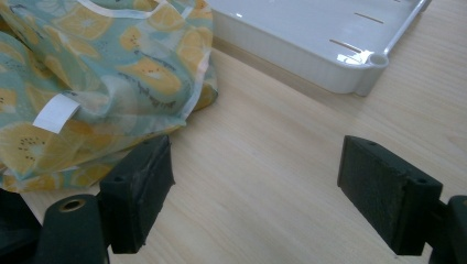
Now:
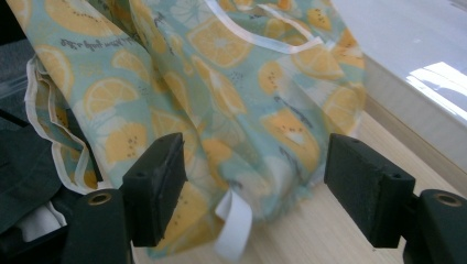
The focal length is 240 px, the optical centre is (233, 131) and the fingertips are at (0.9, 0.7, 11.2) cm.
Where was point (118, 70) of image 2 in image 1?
out of view
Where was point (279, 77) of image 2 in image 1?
[139, 37]
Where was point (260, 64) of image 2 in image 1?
[122, 31]
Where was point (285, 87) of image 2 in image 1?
[146, 44]
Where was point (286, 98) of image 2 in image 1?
[149, 52]
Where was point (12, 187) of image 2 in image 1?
out of view
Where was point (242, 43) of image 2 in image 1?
[105, 19]
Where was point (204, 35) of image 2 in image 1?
[71, 20]
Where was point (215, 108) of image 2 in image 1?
[83, 69]
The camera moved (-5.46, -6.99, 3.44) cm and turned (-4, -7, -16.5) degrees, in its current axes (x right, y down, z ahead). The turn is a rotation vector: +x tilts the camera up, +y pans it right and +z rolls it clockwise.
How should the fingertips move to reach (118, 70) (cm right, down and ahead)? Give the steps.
Same point in image 1: out of view, so can't triangulate
Depth by eye ≈ 16.1 cm
Right of the camera = (x − centre x) × depth / focal length = (118 − 233) × 16.1 / 240 = -7.7 cm
Down from the camera = (y − centre y) × depth / focal length = (70 − 131) × 16.1 / 240 = -4.1 cm
From the fingertips = (right, down, depth) − fingertips = (-7.7, -4.1, 16.1) − (0.9, 0.7, 11.2) = (-8.6, -4.8, 4.9) cm
Between the fingers? no
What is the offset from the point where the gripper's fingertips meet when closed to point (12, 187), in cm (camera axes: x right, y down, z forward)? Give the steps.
Same point in image 1: out of view, so can't triangulate
Depth by eye ≈ 23.2 cm
Right of the camera = (x − centre x) × depth / focal length = (12 − 233) × 23.2 / 240 = -21.4 cm
Down from the camera = (y − centre y) × depth / focal length = (187 − 131) × 23.2 / 240 = 5.4 cm
From the fingertips = (right, down, depth) − fingertips = (-21.4, 5.4, 23.2) − (0.9, 0.7, 11.2) = (-22.3, 4.7, 12.0) cm
Between the fingers? no
